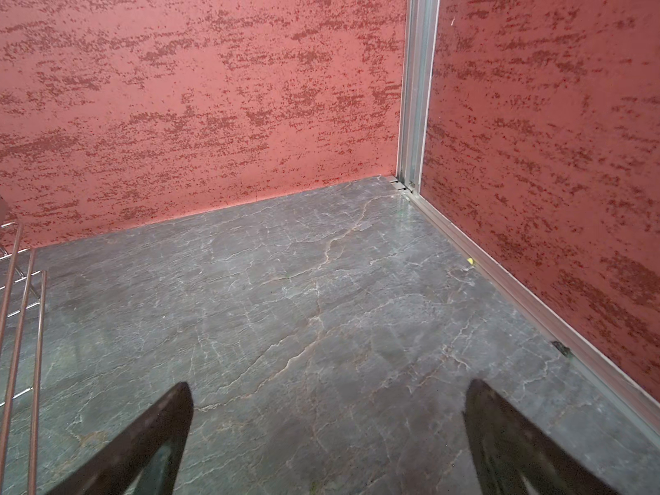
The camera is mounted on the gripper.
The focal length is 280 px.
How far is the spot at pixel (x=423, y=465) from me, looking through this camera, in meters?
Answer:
Roughly 0.173 meters from the viewpoint.
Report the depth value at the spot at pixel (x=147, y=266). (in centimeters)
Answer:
About 34.2 centimeters from the camera.
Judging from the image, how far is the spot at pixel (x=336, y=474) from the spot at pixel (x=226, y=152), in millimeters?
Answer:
My estimate is 401 millimeters.
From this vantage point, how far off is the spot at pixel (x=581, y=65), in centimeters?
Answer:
I'd say 23.0 centimeters.
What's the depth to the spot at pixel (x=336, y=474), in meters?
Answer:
Maybe 0.172 meters.
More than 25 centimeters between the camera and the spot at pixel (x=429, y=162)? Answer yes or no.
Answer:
Yes
